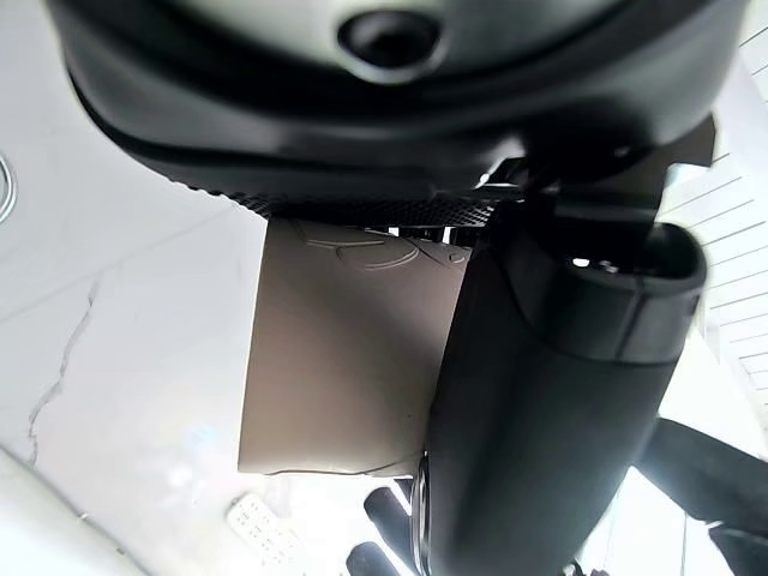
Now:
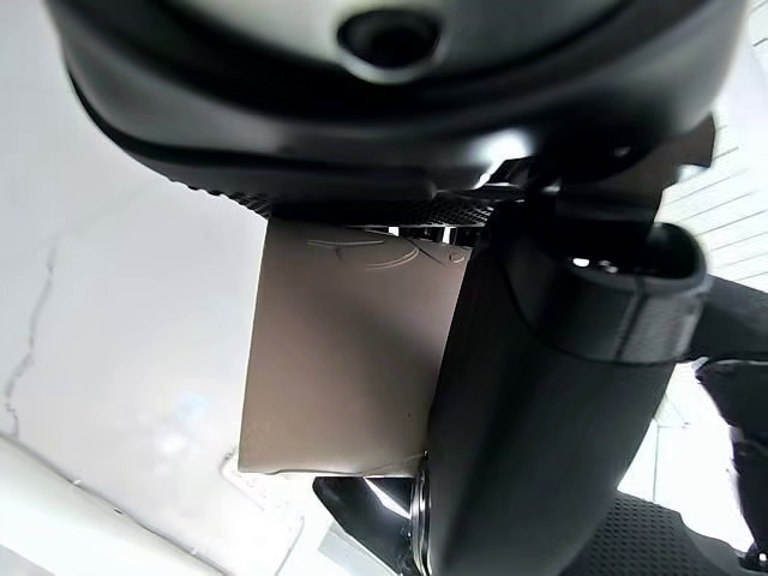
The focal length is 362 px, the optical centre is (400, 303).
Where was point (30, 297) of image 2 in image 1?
[66, 323]
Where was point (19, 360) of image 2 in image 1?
[47, 385]
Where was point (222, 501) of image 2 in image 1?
[223, 546]
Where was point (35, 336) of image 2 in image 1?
[65, 362]
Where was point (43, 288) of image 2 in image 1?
[80, 316]
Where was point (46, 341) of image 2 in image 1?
[75, 368]
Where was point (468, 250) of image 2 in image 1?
on the gripper
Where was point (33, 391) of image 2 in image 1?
[55, 417]
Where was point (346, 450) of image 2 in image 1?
moved
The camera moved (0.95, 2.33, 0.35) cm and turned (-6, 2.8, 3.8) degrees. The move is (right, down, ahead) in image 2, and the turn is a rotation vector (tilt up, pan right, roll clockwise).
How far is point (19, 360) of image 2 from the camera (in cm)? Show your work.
In image 1: (47, 385)
Lens distortion: small
With the camera's turn undone = (47, 385) rotated by (6, -2.8, -3.8) degrees = (24, 373)
Parallax in y = 373 - 360 = 13 px
Pixels from centre = 373 - 303 = 70 px
Depth = (focal length * move down - pixels from centre * move ahead) / parallax = (362 * 2.33 - 70 * 0.35) / 13 = (843.46 - 24.5) / 13 = 818.96 / 13 = 63.0 cm
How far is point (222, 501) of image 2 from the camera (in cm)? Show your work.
In image 1: (223, 546)
Lens distortion: small
With the camera's turn undone = (223, 546) rotated by (6, -2.8, -3.8) degrees = (227, 510)
Parallax in y = 510 - 501 = 9 px, too small to triangulate
Depth ~ 75.1 cm
